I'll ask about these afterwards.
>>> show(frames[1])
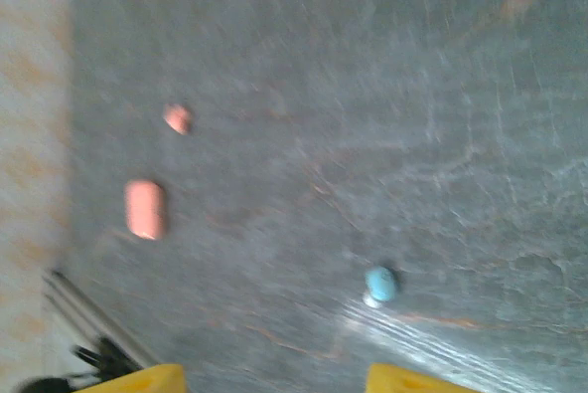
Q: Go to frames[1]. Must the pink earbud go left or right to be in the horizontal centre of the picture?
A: right
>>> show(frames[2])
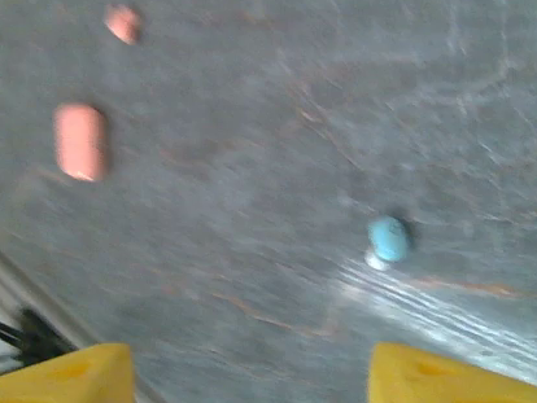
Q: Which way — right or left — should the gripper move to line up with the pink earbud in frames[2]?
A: left
